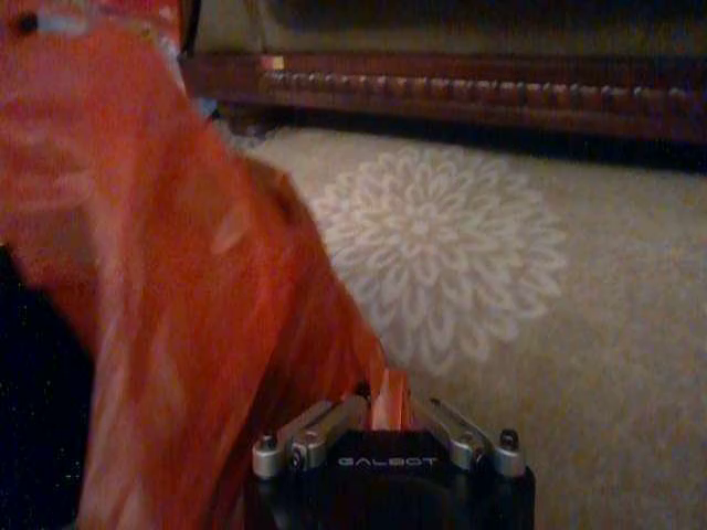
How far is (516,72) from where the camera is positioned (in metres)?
0.582

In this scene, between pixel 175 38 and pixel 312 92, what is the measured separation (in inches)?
17.21

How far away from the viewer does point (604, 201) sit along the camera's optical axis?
23.41 inches

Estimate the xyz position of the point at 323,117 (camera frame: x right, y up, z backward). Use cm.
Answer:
(-8.8, 30.1, -93.5)

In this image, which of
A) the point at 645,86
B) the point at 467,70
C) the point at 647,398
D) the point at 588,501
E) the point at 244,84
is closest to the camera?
the point at 588,501

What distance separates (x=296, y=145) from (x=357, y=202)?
26.5cm

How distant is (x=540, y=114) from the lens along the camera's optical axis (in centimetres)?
58.7

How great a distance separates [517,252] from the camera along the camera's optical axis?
554mm

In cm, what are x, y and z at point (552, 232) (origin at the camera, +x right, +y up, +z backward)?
(31.3, 4.7, -57.0)

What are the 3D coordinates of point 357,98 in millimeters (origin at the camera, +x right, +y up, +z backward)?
(1, 263, -727)

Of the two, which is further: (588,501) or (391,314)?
(391,314)

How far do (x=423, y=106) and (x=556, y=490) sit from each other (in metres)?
0.514

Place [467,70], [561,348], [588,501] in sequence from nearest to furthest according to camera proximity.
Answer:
[588,501] → [561,348] → [467,70]

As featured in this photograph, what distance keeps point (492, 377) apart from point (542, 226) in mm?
251

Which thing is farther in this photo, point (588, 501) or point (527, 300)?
point (527, 300)

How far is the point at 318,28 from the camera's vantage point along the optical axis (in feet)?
2.289

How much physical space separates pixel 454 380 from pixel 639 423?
7.53 inches

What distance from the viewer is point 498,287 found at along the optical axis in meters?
0.517

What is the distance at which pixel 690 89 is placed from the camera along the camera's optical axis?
0.493m

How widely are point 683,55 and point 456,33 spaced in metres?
0.310

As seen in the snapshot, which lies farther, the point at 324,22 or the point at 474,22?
the point at 324,22

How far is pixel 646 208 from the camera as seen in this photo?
0.571m

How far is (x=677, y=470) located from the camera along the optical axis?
1.138ft
